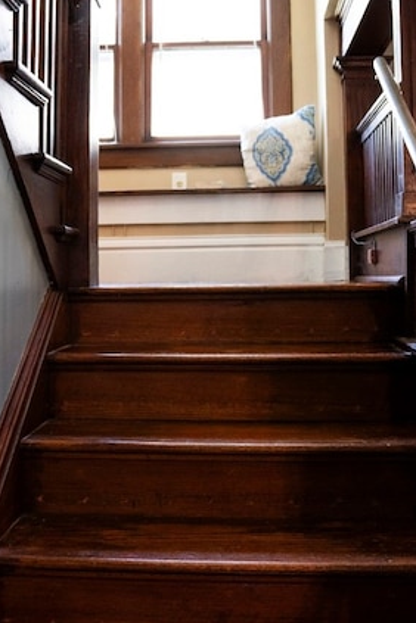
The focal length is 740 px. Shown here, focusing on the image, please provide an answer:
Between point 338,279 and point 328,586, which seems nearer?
point 328,586

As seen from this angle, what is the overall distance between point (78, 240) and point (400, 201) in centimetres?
104

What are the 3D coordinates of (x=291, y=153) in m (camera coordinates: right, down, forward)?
(0.45, -0.86, 3.93)

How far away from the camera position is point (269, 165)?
3958mm

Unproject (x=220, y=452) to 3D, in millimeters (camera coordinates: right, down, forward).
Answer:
(30, 326, 1795)

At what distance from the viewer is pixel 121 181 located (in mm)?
4263

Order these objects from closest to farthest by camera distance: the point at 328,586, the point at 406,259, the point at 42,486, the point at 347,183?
the point at 328,586 < the point at 42,486 < the point at 406,259 < the point at 347,183

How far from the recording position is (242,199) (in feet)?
13.1

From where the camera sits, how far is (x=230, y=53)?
4354 mm

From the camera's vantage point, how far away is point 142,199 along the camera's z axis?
405 centimetres

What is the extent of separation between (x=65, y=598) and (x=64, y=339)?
2.71 feet

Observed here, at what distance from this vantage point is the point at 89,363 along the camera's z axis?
2.05m

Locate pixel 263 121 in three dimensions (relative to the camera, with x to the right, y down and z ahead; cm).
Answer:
(31, -108, 408)

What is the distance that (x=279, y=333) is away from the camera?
2312 millimetres

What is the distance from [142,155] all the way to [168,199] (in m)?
0.41

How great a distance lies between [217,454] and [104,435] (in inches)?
12.2

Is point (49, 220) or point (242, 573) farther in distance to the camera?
point (49, 220)

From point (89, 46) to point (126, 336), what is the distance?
941mm

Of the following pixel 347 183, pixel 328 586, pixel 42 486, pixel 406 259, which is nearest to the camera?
pixel 328 586

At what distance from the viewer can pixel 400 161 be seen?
2.43 m

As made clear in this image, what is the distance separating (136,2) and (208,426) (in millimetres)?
3238

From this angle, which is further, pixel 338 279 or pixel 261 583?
pixel 338 279

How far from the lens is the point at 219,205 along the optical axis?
402 centimetres
